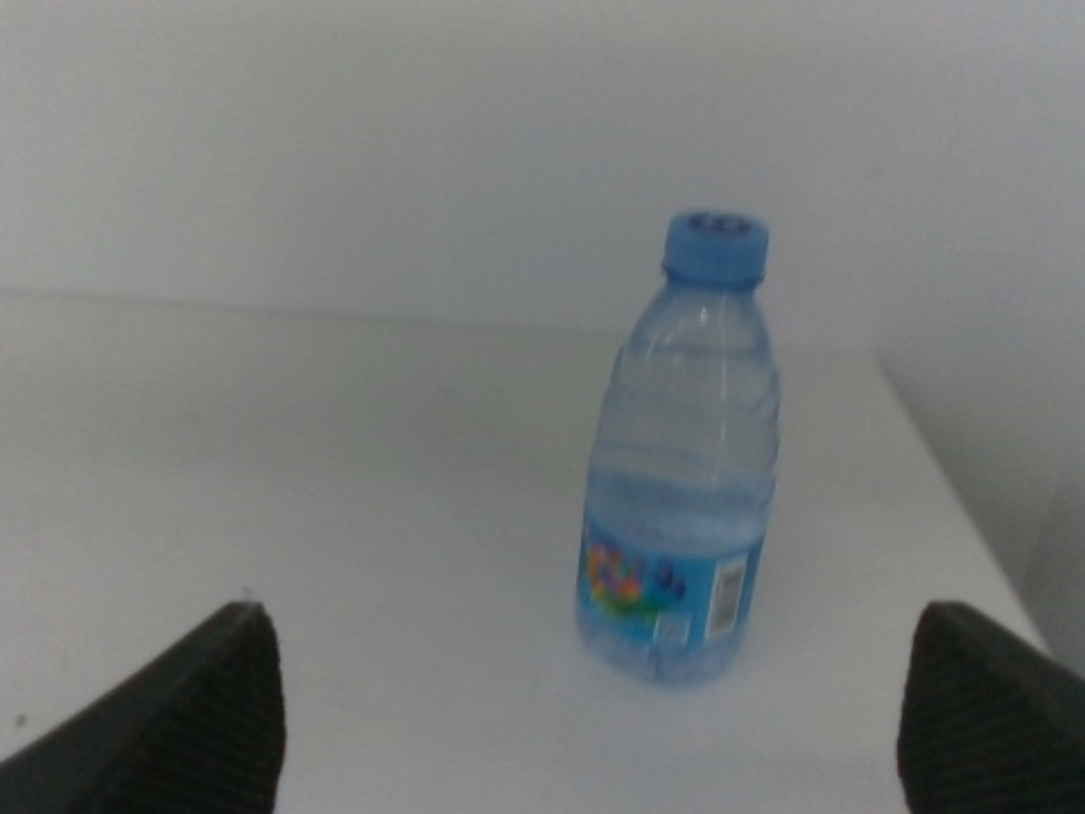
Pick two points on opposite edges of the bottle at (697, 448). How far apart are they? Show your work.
Actual span ≈ 6.1 cm
Opposite edges: (598, 428), (777, 465)
Apparent span = √((777 - 598)² + (465 - 428)²) = 183 px
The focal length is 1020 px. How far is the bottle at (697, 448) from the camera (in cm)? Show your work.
Distance from the camera = focal length · actual span / apparent span = 1020 · 6.1 / 183 = 34.0 cm
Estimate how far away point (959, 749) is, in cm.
10.4
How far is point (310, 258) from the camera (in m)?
0.634
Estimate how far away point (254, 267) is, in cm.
63.7
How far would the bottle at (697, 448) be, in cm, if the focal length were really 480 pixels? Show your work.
Distance from the camera = focal length · actual span / apparent span = 480 · 6.1 / 183 = 16.0 cm
